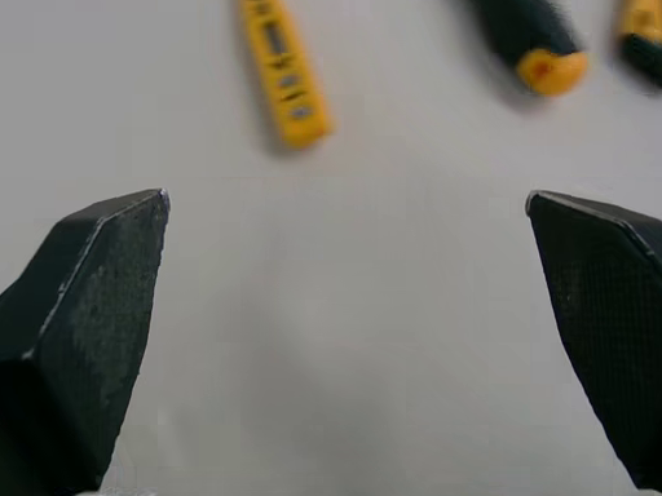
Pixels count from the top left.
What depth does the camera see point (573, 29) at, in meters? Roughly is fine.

The camera is 0.21 m from point (573, 29).

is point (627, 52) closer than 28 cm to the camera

yes

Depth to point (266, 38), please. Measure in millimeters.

Its depth is about 187 mm.

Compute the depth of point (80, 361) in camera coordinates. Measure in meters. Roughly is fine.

That's 0.06 m.

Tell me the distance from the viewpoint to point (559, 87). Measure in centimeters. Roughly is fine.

I'd say 19 cm.

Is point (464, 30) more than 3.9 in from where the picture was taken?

yes

